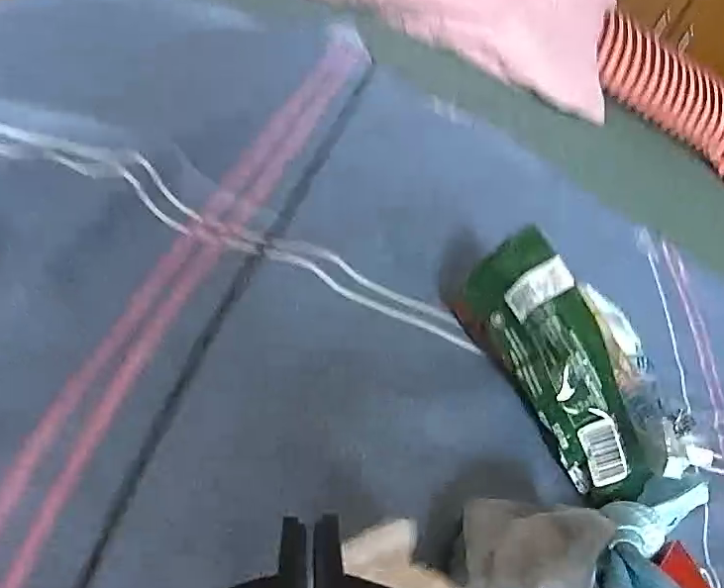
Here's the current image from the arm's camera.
Operator: In three-dimensional space, how far apart are the spot at pixel column 540, row 269 and the spot at pixel column 471, row 13? Use a full sentence.
Robot: The 3D distance between the spot at pixel column 540, row 269 and the spot at pixel column 471, row 13 comes to 514mm.
Operator: How far away from the viewer does the spot at pixel column 169, row 123 sit? Use a full sentence.
Robot: From the viewpoint of this photo, the spot at pixel column 169, row 123 is 346mm away.
Operator: Which is the more distant of the spot at pixel column 471, row 13 and the spot at pixel column 392, row 506? Use a full sentence.
Robot: For the spot at pixel column 471, row 13 versus the spot at pixel column 392, row 506, the deeper object is the spot at pixel column 471, row 13.
Operator: Please tell me the depth of the spot at pixel column 540, row 269 as seen from the camera. Use a full sentence.
Robot: The spot at pixel column 540, row 269 is at a depth of 287mm.
Operator: So how far away from us is the spot at pixel column 643, row 306 in this picture? Use a full sentence.
Robot: In this image, the depth of the spot at pixel column 643, row 306 is roughly 429mm.
Operator: distance from camera to the spot at pixel column 201, row 174? Use a full sentence.
Robot: From the lens, the spot at pixel column 201, row 174 is about 322mm away.
Operator: Along the viewing direction, how far away is the spot at pixel column 278, row 501? Use a full sentence.
Robot: The estimated depth of the spot at pixel column 278, row 501 from the camera is 205mm.
Operator: I want to know how far the spot at pixel column 201, row 174 is from the spot at pixel column 643, row 306. Use a full sentence.
Robot: The spot at pixel column 201, row 174 and the spot at pixel column 643, row 306 sit about 326mm from each other.
